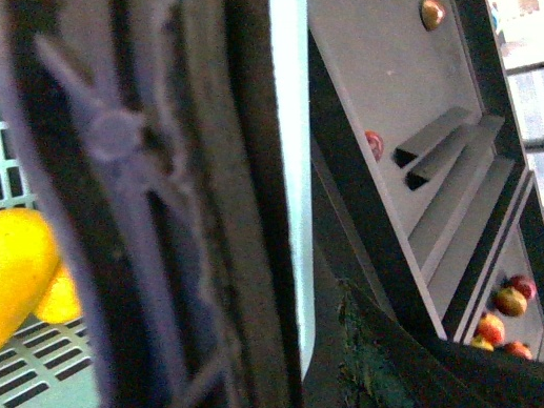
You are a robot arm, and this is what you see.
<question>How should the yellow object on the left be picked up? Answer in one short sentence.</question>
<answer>Grip it gently around its rounded sides so it isn't squashed or dropped.</answer>
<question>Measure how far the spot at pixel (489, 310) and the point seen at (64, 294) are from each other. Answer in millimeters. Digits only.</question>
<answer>1232</answer>
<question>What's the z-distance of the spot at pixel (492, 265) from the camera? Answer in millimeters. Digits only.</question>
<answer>1066</answer>
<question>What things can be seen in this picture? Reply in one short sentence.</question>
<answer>There is a large dark blurry object up close, a pale slotted container holding yellow items, dark bristly strands, and several small round reddish items on a grey surface.</answer>
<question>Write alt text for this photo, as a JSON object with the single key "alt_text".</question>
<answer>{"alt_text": "Tilted close-up of a dark, blurry object in front of a pale slotted container with yellow items, with small round reddish items on a grey surface behind."}</answer>
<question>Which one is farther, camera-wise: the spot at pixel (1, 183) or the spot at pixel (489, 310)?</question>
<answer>spot at pixel (489, 310)</answer>
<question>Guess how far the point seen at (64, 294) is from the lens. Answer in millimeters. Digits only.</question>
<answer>264</answer>
